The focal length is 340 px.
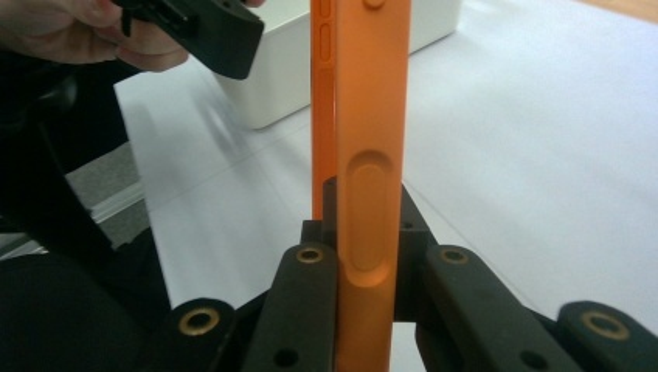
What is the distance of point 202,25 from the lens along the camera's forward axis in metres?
0.161

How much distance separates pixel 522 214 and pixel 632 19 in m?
0.270

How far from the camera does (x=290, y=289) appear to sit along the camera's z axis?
64mm

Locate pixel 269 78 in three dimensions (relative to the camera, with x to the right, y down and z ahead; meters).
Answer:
(-0.052, -0.095, 0.299)

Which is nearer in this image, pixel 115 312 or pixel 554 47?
pixel 115 312

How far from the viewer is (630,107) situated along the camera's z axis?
27.2cm

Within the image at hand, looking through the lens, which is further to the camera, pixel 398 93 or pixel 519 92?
pixel 519 92

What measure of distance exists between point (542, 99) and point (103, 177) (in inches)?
58.70

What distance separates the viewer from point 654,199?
0.224m

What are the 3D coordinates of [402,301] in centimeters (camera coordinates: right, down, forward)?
(1.8, 2.8, 8.0)

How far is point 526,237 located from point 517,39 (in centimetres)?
23.5

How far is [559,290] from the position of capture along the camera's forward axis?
7.96 inches

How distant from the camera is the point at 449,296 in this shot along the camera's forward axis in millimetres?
63

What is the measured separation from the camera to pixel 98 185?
1.307 meters

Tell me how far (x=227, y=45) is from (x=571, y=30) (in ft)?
1.173

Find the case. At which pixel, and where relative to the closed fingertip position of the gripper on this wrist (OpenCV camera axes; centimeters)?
(365, 117), offset (-0.2, -1.9, -5.0)

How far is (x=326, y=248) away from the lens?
78 mm

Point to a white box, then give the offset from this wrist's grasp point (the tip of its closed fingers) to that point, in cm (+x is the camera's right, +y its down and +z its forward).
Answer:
(297, 86), offset (-3.8, -10.1, 20.8)

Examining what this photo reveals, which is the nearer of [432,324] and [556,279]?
[432,324]
